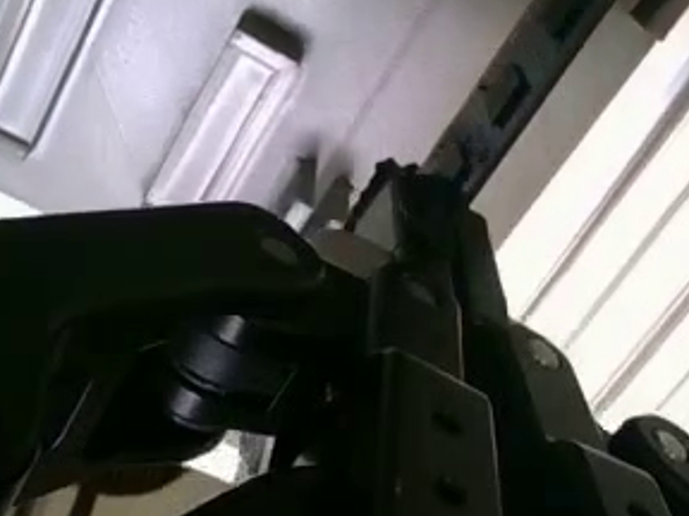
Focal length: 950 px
1. Which of point (460, 173) and point (639, 80) is the camera farther from?
point (639, 80)
2. Which of point (496, 123) and point (623, 359) is the camera farther from?
point (623, 359)
3. Which of point (324, 438) and point (305, 189) is the camera farther from?
point (305, 189)
4. Let me know the depth of point (254, 240). (in inches) Leave out the unit.
4.3
5. Judging from the image, how far is point (254, 240) from point (496, 123)? (in inches) Leave out the unit.
2.3
6. How far do you reckon point (639, 80) is from point (623, 359)? (in inches) Leave out the unit.
3.5
7. Roughly how far is point (324, 438) from point (460, 173) in the actual scene? (in inches) Leave out the unit.
2.7
